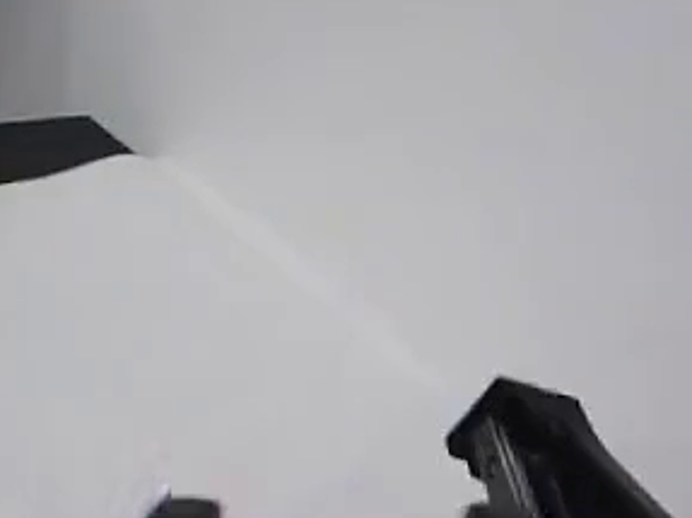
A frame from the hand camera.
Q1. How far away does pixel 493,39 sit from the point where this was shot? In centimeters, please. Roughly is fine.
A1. 74 cm

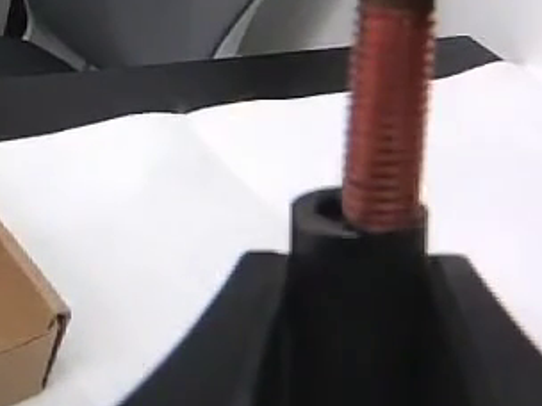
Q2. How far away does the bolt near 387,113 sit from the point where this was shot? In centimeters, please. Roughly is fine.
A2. 10 cm

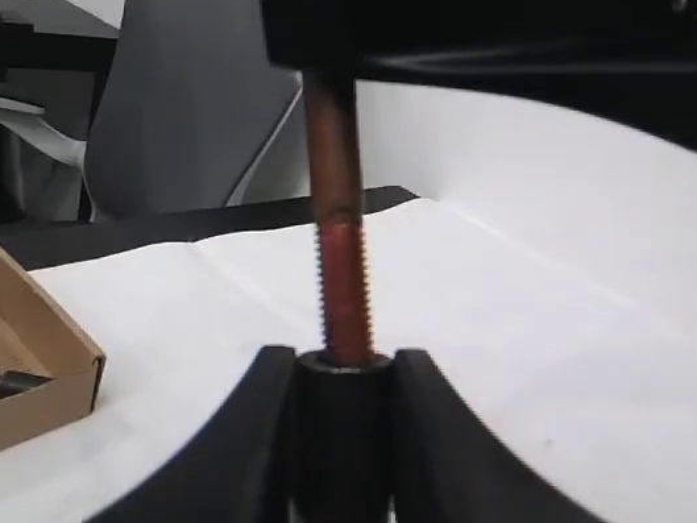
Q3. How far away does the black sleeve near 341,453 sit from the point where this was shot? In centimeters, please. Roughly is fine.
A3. 10 cm

